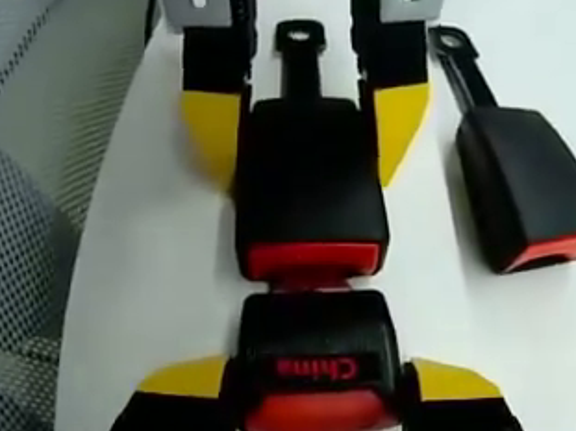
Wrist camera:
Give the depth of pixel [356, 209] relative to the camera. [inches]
5.2 inches

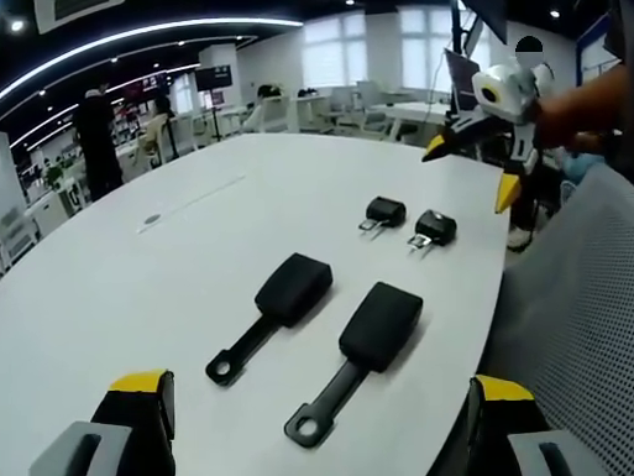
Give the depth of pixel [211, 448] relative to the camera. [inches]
5.7 inches

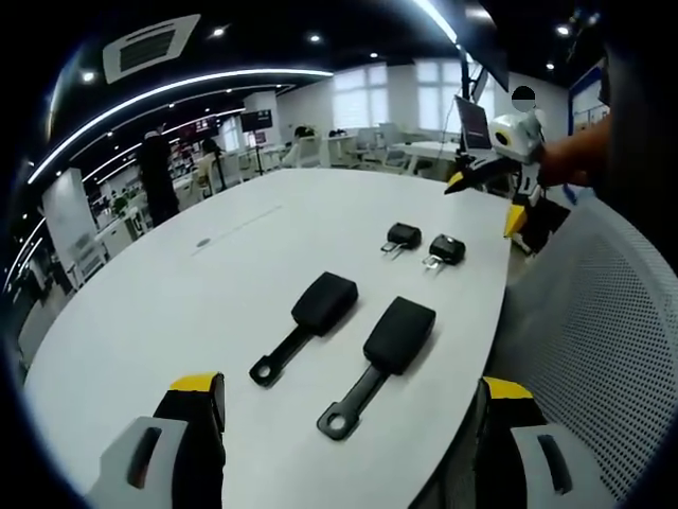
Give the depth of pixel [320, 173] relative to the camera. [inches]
33.3 inches

